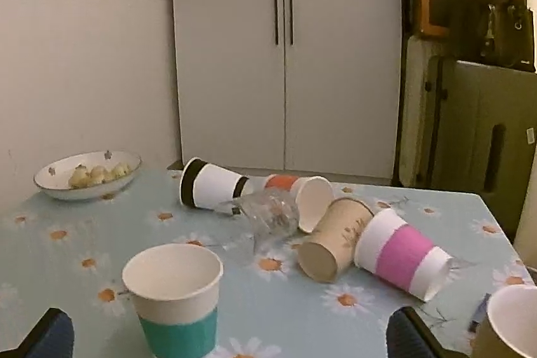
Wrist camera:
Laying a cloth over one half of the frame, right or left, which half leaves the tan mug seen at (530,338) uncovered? Left
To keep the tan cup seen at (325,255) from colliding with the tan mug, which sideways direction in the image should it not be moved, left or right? Right
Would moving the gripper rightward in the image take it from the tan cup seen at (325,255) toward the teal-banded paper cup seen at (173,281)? No
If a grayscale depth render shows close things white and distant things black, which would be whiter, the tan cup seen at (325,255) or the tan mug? The tan mug
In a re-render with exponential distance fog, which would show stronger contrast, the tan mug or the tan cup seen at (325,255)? The tan mug
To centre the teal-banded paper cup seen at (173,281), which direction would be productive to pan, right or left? Left
